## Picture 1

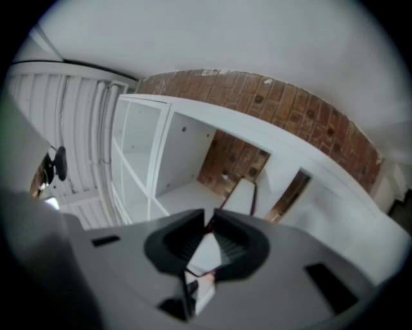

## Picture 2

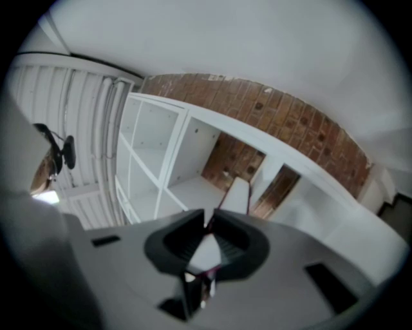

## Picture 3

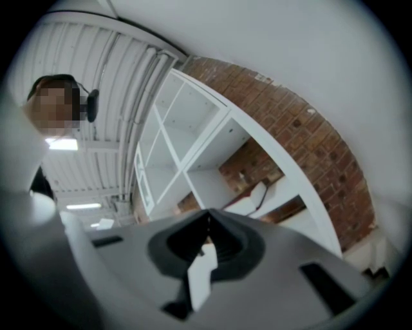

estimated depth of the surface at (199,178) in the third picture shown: 39 centimeters
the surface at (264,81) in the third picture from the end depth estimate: 32 centimeters
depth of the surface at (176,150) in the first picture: 25 centimeters
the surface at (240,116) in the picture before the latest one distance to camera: 46 centimeters
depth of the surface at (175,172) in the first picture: 30 centimeters
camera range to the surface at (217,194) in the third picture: 40 centimeters
